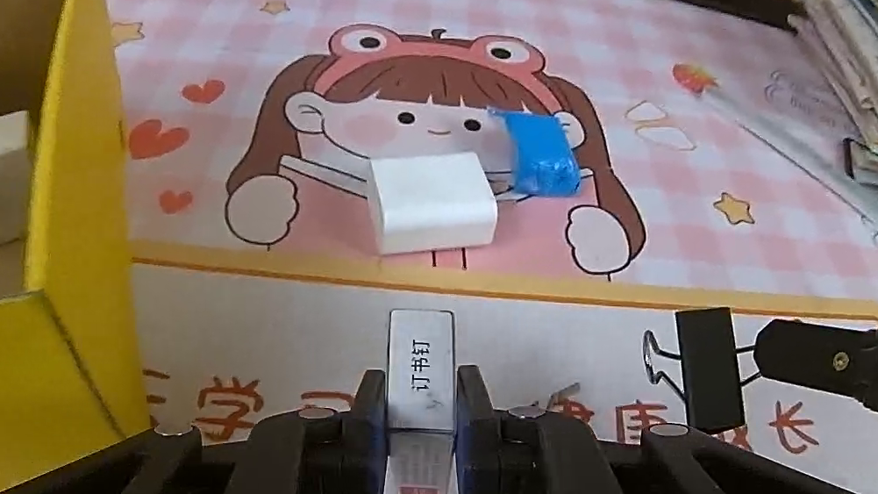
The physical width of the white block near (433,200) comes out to 5.4 centimeters.
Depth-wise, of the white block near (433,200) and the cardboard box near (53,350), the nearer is the cardboard box.
